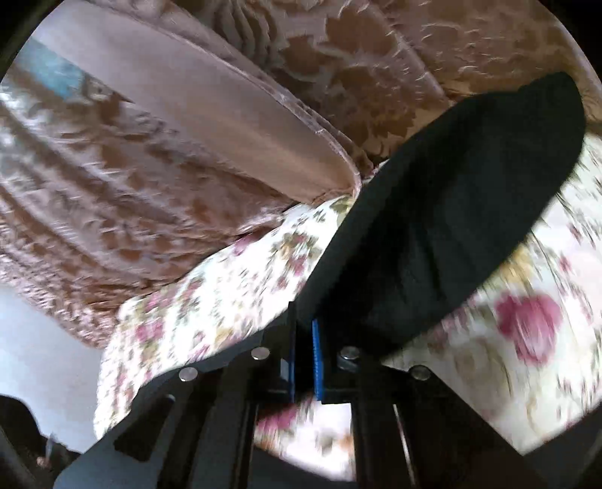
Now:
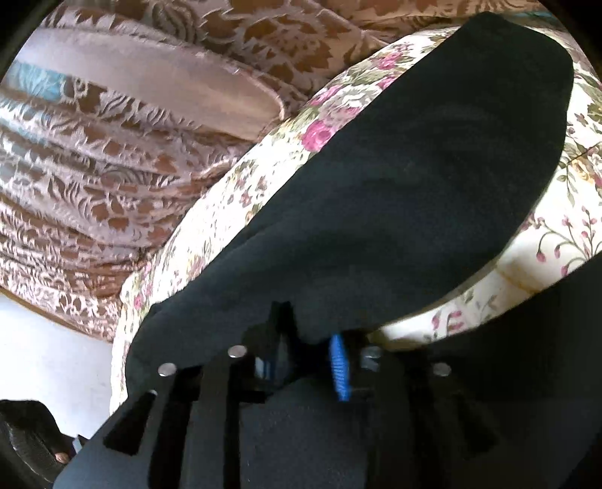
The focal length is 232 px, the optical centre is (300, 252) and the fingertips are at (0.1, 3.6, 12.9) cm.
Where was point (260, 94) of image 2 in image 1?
[337, 162]
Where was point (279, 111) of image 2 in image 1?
[352, 185]
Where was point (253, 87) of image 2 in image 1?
[332, 154]
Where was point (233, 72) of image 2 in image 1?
[316, 131]
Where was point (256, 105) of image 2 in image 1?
[327, 173]
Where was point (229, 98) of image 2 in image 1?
[296, 157]
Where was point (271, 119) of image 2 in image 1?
[336, 189]
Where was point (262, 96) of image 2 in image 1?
[338, 164]
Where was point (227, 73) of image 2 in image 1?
[309, 131]
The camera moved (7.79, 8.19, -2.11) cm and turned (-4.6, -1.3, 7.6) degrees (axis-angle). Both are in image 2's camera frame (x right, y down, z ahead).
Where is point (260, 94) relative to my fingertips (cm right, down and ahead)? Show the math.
In image 1: (337, 162)
Lens distortion: too large to triangulate
Estimated depth: about 23.5 cm
Right of the camera: about -4.9 cm
Down from the camera: about -19.6 cm
From the fingertips = (right, down, depth) - fingertips = (-4.9, -19.6, 23.5) - (0.1, 3.6, 12.9) = (-5.0, -23.2, 10.6) cm
Between the fingers? no
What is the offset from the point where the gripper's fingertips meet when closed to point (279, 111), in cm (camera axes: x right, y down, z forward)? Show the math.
In image 1: (352, 185)
Lens distortion: too large to triangulate
Estimated depth: about 26.5 cm
Right of the camera: about -2.8 cm
Down from the camera: about -18.6 cm
From the fingertips = (right, down, depth) - fingertips = (-2.8, -18.6, 26.5) - (0.1, 3.6, 12.9) = (-2.9, -22.2, 13.6) cm
Between the fingers? no
